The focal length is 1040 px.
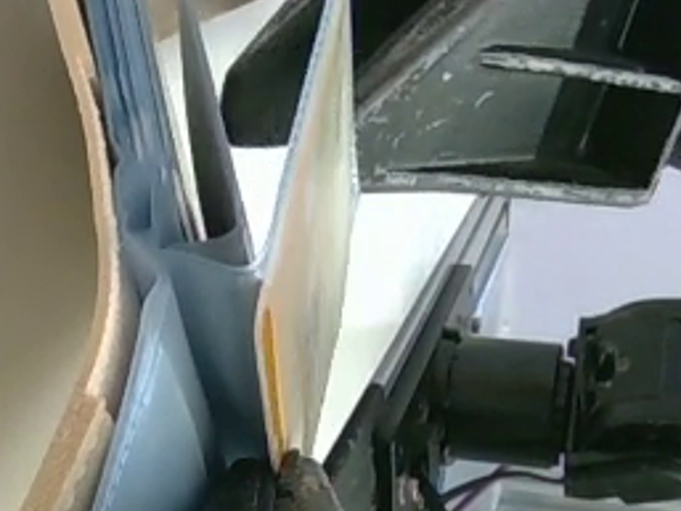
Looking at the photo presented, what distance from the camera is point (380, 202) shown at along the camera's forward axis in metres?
0.423

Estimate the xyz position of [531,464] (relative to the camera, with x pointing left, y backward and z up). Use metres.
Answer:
(-0.092, -0.501, -0.102)

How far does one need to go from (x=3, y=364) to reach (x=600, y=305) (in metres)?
0.715

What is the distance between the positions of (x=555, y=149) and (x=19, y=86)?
0.329ft

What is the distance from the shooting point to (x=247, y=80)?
18.1cm

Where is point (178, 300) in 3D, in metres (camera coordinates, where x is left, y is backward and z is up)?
(0.019, -0.119, -0.005)

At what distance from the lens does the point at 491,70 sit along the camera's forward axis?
180mm

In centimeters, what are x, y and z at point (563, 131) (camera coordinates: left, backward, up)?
(-4.2, -20.5, 2.3)

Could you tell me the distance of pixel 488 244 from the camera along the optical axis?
28.58 inches

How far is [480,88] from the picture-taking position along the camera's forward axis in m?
0.180

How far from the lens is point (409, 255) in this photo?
0.483 m

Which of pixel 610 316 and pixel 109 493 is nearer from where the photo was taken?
pixel 109 493

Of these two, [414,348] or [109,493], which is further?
[414,348]

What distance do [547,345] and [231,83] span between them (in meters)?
0.353

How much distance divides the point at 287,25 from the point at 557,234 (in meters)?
0.663

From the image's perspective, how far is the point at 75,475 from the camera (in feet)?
0.307

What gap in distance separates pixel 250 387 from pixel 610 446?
370 mm

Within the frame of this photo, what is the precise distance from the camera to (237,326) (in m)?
0.122

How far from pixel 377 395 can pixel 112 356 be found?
335 mm

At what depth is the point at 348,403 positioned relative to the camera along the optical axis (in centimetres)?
39.0
